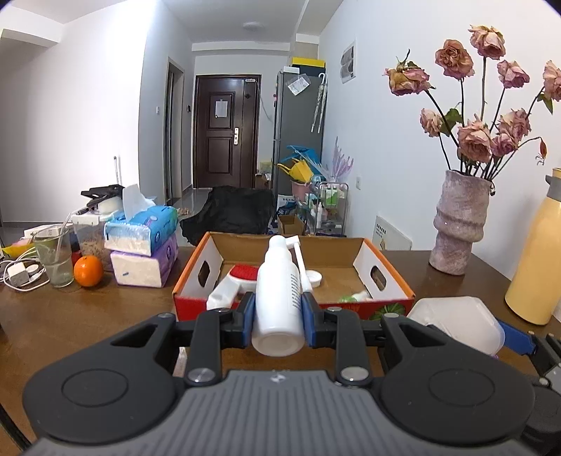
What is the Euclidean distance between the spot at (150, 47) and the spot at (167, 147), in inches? 59.6
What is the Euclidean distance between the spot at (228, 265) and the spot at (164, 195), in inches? 124.8
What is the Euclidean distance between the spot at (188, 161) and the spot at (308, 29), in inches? 115.1
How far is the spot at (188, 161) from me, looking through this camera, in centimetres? 429.8
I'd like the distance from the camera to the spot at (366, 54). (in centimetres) 154.1
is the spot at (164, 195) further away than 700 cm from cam no
